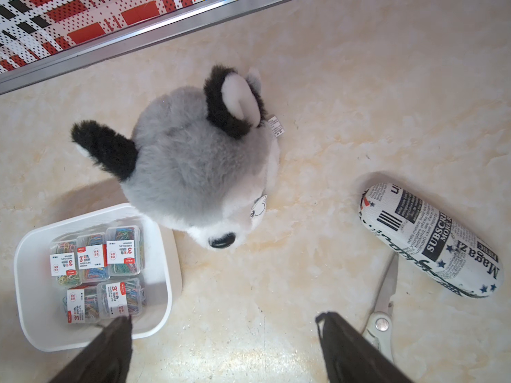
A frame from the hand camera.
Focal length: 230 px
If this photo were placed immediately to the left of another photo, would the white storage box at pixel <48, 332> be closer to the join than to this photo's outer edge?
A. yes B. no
B
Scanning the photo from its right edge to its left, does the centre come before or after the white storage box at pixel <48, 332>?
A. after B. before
B
